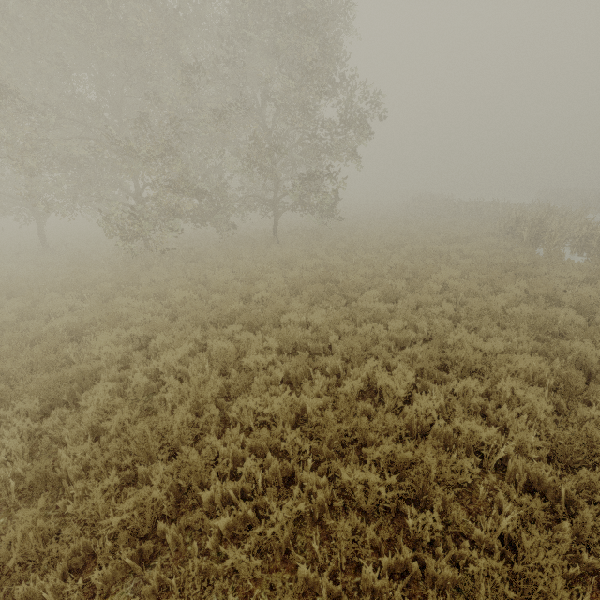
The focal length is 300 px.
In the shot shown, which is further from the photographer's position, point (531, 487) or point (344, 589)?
point (531, 487)

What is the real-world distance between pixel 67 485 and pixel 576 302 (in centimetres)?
1170

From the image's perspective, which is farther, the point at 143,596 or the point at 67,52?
the point at 67,52

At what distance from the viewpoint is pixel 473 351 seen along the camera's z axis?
6.41 meters

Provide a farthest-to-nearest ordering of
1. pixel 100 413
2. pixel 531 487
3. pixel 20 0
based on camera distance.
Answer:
pixel 20 0, pixel 100 413, pixel 531 487

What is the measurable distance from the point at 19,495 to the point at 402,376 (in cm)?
576

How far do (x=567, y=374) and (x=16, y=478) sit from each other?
8770 mm

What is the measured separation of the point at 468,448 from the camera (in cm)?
438

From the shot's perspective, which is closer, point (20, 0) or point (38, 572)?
point (38, 572)

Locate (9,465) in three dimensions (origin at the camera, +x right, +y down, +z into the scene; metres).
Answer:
(-3.94, 2.25, 4.07)

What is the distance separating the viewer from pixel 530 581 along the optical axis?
287 cm

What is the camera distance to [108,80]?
14.0 meters

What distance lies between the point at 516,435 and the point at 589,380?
3.01m

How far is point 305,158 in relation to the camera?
57.1 ft

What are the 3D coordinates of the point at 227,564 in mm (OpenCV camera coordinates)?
(-704, 2567, 2908)

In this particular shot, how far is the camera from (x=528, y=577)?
2.65 metres

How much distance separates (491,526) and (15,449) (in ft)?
21.1

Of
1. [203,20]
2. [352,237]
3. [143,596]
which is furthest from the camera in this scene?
[352,237]

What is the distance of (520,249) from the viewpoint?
1450cm

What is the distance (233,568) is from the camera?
321 cm

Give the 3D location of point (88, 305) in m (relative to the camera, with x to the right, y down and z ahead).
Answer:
(-6.82, 0.17, 9.68)

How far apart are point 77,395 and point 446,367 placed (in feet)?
24.1

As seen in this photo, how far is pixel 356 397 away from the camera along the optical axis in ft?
18.6
